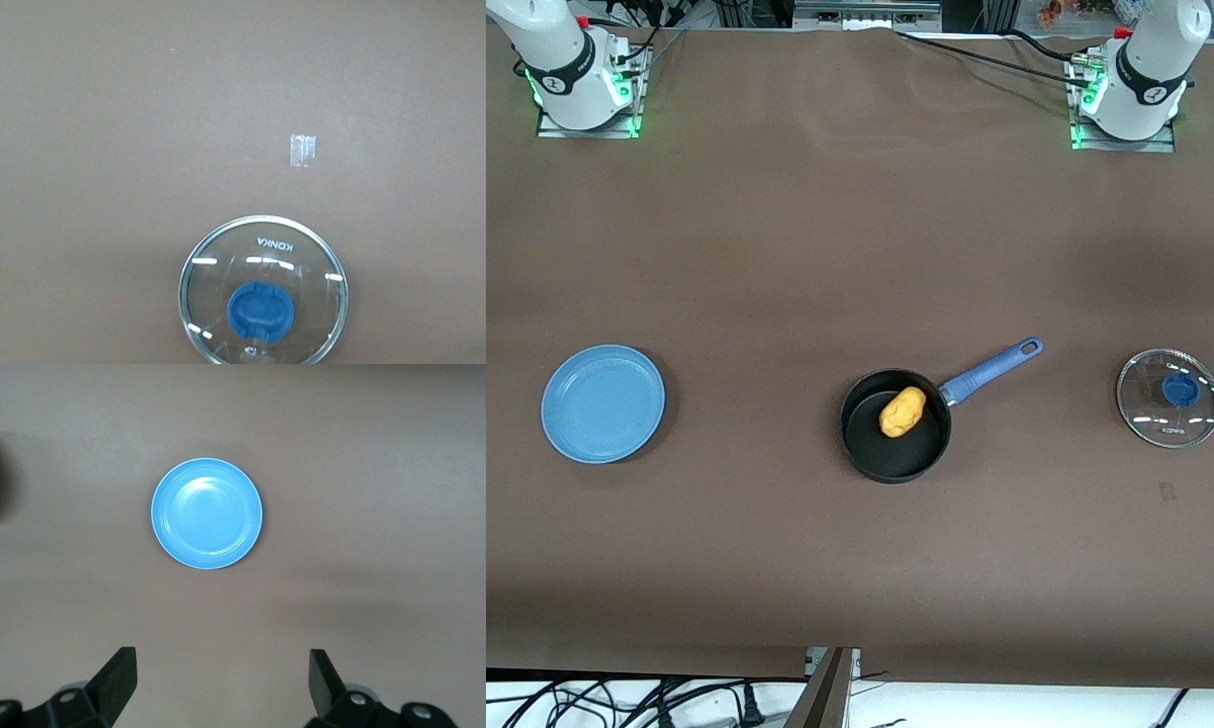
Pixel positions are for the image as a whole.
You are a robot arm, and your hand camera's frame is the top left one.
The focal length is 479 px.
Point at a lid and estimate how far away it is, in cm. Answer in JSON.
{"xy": [263, 315], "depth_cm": 43.8}
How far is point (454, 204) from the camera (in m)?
0.47
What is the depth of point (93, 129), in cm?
46.9
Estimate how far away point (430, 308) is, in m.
0.49
